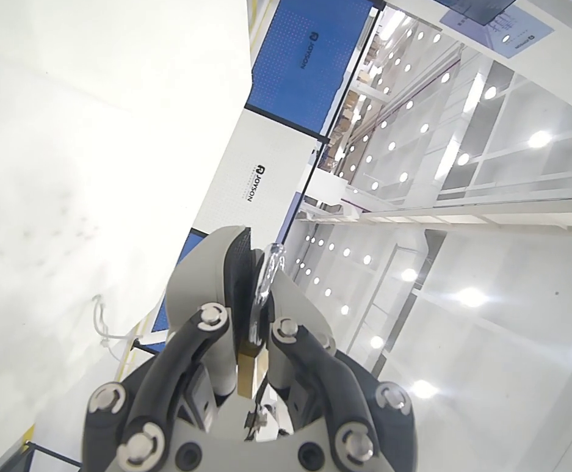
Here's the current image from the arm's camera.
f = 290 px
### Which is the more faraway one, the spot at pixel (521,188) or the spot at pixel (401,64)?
The spot at pixel (401,64)

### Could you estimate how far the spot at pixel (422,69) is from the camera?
27.4 feet

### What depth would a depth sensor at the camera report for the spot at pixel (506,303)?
19.7 feet

